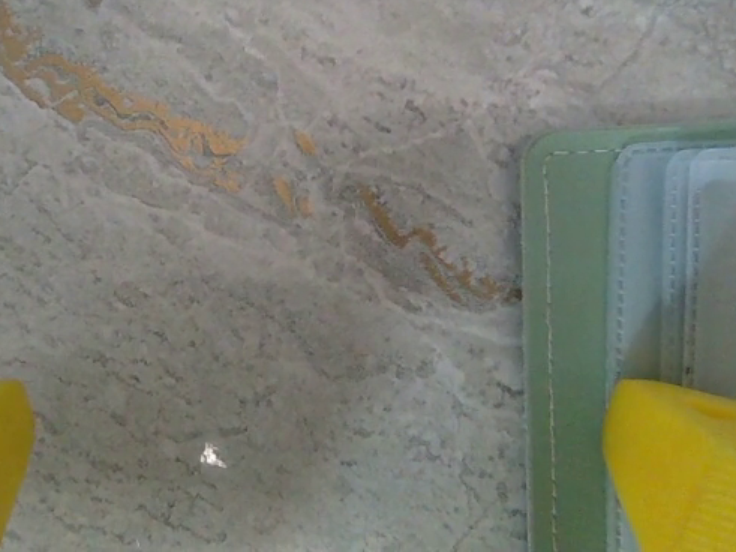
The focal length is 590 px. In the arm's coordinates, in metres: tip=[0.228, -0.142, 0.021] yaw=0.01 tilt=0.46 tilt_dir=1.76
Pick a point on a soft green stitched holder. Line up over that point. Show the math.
Soft green stitched holder: at (567, 168)
Spot straight below the gripper: (323, 394)
Offset right in the picture ≈ 0.039 m
Offset up in the picture ≈ 0.039 m
Picture right, in the arm's axes = (cos(yaw), sin(yaw)) = (cos(0.01), sin(0.01)) = (1.000, 0.010)
Picture up, in the arm's axes = (-sin(yaw), cos(yaw)) = (-0.010, 1.000)
Move = offset right * picture right + offset up * picture up = 0.039 * (1.000, 0.010) + 0.039 * (-0.010, 1.000) = (0.039, 0.039) m
Target = tip + move = (0.228, -0.142) + (0.039, 0.039) = (0.267, -0.103) m
Distance to move = sqrt(0.039^2 + 0.039^2) = 0.055 m
Lined up before moving (within 0.02 m)? 0.055 >= 0.02, so no
